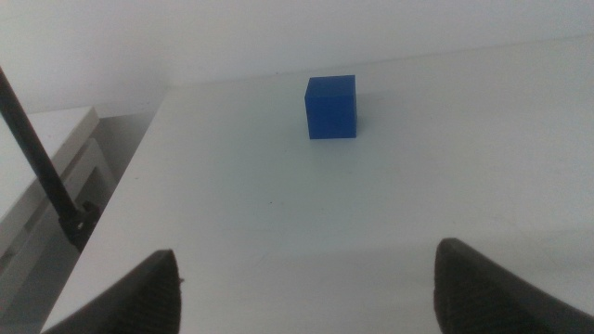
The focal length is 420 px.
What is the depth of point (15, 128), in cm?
39.7
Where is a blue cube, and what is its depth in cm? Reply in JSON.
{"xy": [331, 108], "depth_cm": 40.9}
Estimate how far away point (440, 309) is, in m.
0.115
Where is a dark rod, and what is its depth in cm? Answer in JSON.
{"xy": [38, 159], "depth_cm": 41.2}
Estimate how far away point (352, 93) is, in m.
0.401
